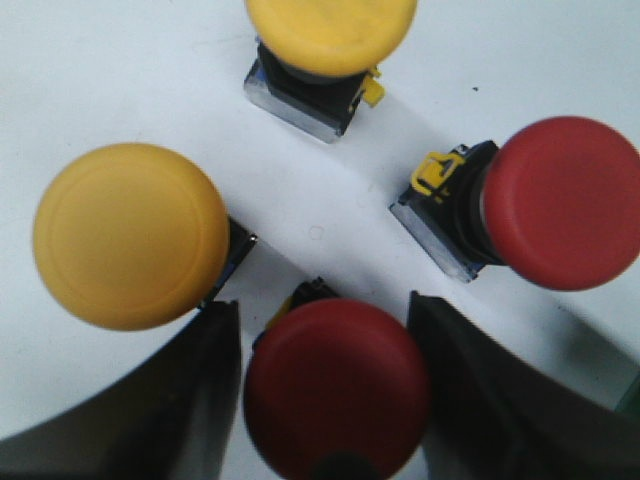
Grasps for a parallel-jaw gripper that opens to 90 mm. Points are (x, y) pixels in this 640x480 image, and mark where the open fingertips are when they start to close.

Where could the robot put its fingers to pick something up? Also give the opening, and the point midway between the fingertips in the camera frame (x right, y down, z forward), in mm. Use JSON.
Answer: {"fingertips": [[148, 357], [176, 122]], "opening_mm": 62, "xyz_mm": [-41, 5, 128]}

